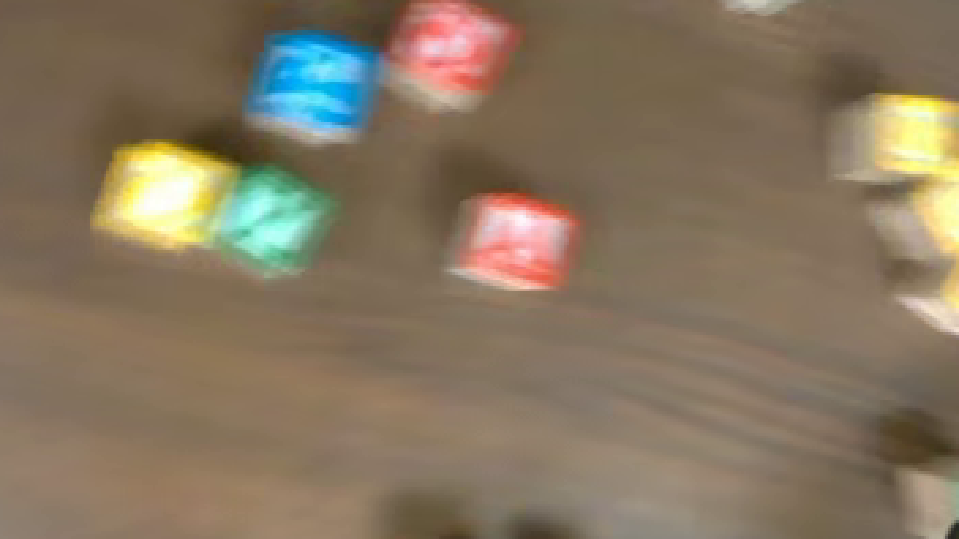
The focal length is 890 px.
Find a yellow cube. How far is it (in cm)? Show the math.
Location: (170, 183)
Endpoints: (149, 242), (181, 147)
Size in pixels = √((181 − 149)² + (242 − 147)²) = 100 px
Actual size ≈ 3.6 cm
Distance from the camera = focal length × actual size / size in pixels = 890 × 3.6 / 100 = 32.0 cm
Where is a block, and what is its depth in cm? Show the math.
Location: (314, 85)
Endpoints: (299, 137), (331, 35)
Size in pixels = √((331 − 299)² + (137 − 35)²) = 107 px
Actual size ≈ 3.9 cm
Distance from the camera = focal length × actual size / size in pixels = 890 × 3.9 / 107 = 32.4 cm
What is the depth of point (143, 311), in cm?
33.7
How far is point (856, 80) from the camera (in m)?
0.39
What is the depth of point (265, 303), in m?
0.34
